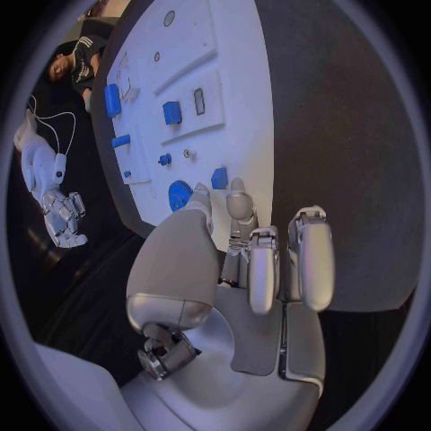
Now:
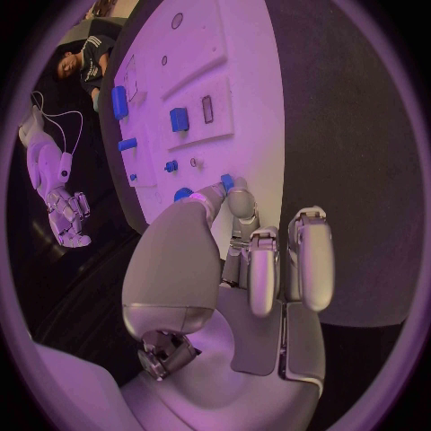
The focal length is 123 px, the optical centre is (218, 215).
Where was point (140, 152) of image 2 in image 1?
[134, 148]
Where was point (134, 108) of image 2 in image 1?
[126, 105]
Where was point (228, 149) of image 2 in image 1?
[220, 139]
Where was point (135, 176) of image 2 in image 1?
[129, 173]
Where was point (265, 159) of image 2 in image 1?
[255, 147]
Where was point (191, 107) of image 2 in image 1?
[183, 100]
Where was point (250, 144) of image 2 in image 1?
[240, 133]
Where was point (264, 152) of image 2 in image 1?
[254, 140]
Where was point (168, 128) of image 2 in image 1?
[161, 122]
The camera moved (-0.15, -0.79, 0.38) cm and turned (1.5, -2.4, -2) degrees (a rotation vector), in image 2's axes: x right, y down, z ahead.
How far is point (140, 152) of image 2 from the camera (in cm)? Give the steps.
Match in image 1: (134, 148)
Lens distortion: too large to triangulate
Depth by eye ≈ 21.7 cm
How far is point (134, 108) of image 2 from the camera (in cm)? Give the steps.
Match in image 1: (126, 105)
Lens distortion: too large to triangulate
Depth by eye ≈ 18.9 cm
